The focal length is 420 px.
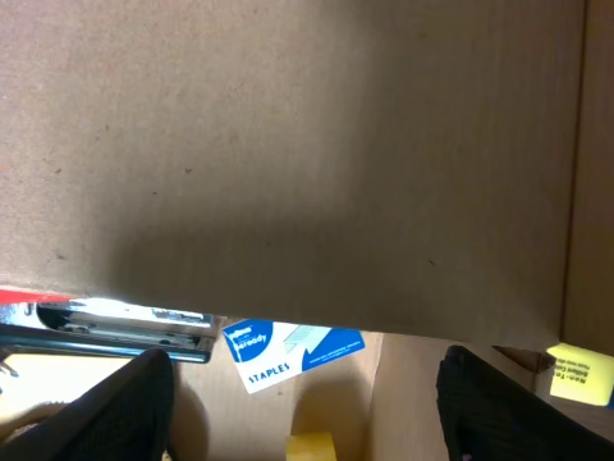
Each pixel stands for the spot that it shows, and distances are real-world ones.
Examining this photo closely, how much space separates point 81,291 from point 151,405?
0.027 metres

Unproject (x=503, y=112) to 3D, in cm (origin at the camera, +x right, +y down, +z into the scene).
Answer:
(4.2, -2.5, 8.9)

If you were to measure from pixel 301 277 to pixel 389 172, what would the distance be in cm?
2.8

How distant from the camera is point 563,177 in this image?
91 millimetres

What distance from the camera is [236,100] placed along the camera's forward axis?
0.082 meters

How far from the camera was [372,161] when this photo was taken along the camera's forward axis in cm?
8.5

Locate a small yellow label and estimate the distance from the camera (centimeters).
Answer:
(586,375), 18.2 centimeters

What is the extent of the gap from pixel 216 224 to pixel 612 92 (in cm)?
8.7

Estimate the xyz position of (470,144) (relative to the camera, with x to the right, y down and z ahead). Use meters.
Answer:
(0.035, -0.018, 0.088)

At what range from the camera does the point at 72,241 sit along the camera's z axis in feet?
0.259

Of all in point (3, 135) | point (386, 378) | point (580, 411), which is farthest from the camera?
point (580, 411)

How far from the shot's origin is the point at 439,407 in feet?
0.317

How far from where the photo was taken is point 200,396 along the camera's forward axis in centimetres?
17.9

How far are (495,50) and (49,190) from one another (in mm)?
96

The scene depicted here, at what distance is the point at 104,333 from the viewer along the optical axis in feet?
0.538

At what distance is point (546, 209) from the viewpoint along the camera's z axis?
0.297 ft

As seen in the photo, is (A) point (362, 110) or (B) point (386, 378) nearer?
(A) point (362, 110)

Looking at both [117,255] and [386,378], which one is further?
[386,378]
